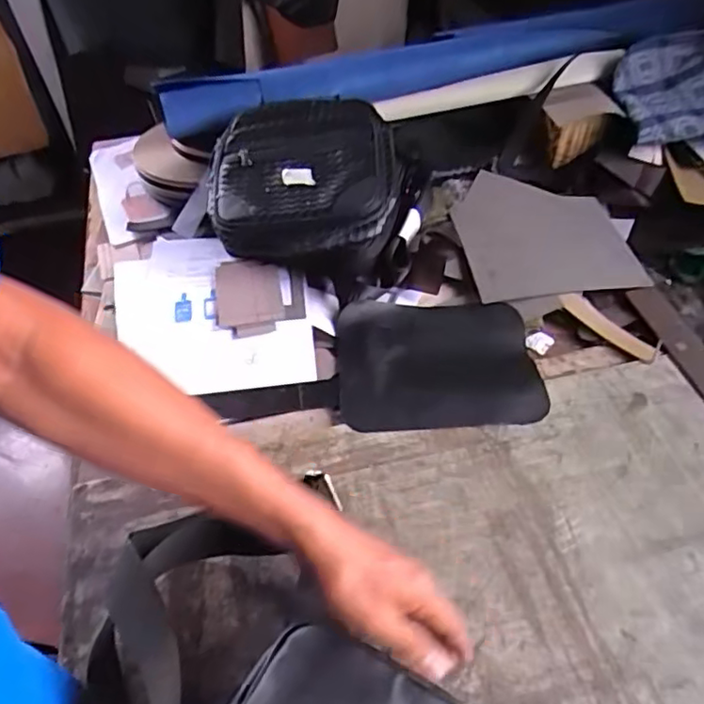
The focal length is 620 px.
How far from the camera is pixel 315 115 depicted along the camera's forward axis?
2.860ft

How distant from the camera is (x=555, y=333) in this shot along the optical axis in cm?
78.3

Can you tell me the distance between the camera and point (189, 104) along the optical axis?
918 millimetres

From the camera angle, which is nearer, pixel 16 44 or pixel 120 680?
pixel 120 680

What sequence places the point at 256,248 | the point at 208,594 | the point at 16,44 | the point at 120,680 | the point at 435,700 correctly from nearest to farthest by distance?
the point at 435,700
the point at 120,680
the point at 208,594
the point at 256,248
the point at 16,44

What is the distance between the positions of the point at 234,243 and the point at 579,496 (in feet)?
1.65

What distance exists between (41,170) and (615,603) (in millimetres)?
1579

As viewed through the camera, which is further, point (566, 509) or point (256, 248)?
point (256, 248)

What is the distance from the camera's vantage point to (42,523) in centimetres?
165.4

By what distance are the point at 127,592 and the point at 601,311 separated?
2.118 ft

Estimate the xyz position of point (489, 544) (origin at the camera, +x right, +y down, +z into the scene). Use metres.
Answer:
(0.126, 0.176, 0.565)

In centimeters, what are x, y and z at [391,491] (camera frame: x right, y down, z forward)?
(3.8, 13.7, 60.5)

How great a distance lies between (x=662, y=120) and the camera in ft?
3.10

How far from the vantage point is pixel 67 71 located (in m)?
1.42

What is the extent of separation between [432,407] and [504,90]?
66.3 centimetres

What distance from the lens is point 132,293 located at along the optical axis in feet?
2.68

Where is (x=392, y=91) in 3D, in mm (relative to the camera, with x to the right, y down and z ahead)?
(68, -435, 1032)

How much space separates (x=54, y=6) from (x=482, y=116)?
989mm

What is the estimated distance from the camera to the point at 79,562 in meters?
0.57

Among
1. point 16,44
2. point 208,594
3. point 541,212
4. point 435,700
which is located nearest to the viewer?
point 435,700

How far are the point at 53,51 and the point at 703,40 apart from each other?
1.32 meters

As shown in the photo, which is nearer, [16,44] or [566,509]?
[566,509]

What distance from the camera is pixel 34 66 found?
1.41m
